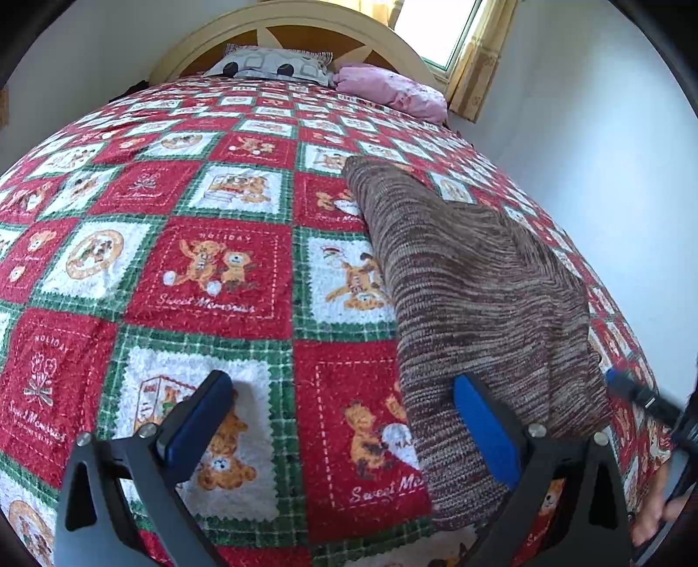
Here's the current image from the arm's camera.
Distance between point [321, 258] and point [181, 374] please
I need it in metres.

~0.106 m

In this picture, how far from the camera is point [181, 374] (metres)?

~0.094 m

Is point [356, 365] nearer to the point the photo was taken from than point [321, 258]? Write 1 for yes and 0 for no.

1

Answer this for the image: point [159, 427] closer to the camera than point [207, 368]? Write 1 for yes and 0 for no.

1

